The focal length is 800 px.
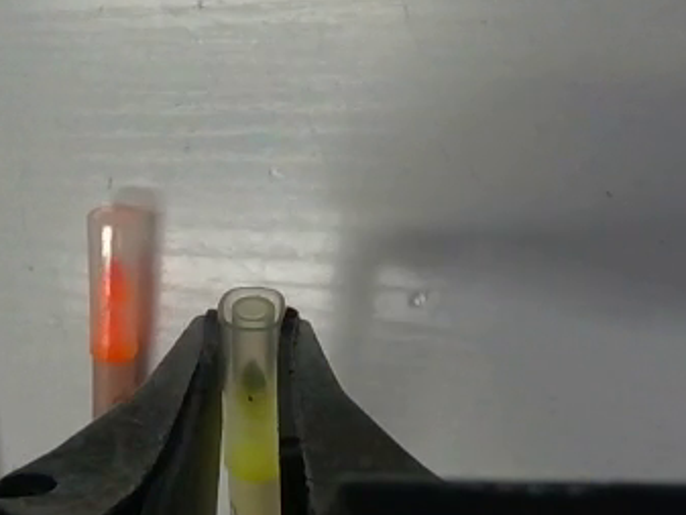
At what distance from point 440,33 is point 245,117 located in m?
0.046

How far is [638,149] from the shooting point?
0.157 m

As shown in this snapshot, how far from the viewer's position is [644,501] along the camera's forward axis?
3.4 cm

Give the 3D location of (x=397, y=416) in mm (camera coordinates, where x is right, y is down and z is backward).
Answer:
(13, 37, -191)

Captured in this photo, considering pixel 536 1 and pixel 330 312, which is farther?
pixel 330 312

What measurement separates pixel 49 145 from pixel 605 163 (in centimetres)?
12.6

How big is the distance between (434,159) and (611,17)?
4.3 centimetres

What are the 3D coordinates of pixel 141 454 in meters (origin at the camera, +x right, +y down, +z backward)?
(-0.021, 0.021, -0.083)

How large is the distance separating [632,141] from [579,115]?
11 mm

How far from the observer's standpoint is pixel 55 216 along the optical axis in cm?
19.6

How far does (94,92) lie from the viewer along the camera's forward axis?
7.11 inches

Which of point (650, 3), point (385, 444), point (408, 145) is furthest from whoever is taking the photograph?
point (408, 145)

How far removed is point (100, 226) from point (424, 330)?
0.081m

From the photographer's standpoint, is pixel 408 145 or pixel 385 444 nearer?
pixel 385 444

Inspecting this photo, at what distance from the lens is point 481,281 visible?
0.174 m

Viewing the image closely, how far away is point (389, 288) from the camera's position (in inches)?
7.08

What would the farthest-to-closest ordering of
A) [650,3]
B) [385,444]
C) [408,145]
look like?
[408,145]
[650,3]
[385,444]

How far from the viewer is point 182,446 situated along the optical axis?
8.8cm

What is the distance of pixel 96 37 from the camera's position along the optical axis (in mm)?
176

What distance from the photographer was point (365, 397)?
0.192 m

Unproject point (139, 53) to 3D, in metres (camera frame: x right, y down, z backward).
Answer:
(-0.045, -0.045, -0.174)

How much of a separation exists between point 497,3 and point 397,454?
100mm

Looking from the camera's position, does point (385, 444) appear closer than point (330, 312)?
Yes
